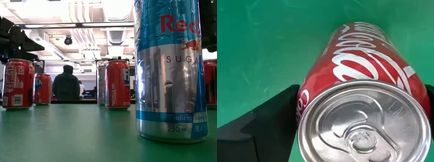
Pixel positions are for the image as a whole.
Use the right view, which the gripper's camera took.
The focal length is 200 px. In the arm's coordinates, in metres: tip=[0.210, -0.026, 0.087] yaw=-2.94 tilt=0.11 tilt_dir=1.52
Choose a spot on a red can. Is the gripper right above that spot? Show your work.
Red can: pixel (363, 105)
Where the gripper would land: (367, 97)
Gap right in the image ≈ -0.003 m
Gap up in the image ≈ 0.013 m (measured in the arm's xy plane; from this camera angle, the point appears below the landing spot)
Image right, in the arm's axes = (cos(yaw), sin(yaw)) = (cos(-2.94), sin(-2.94)) = (-0.980, -0.200)
Image up, in the arm's axes = (-sin(yaw), cos(yaw)) = (0.200, -0.980)
Move = gap right * image right + gap up * image up = -0.003 * (-0.980, -0.200) + 0.013 * (0.200, -0.980) = (0.006, -0.012) m
New position = tip + move = (0.210, -0.026) + (0.006, -0.012) = (0.216, -0.038) m
Length of the move = sqrt(0.006^2 + (-0.012)^2) = 0.013 m
Lined up (within 0.02 m)? 0.013 < 0.02, so yes
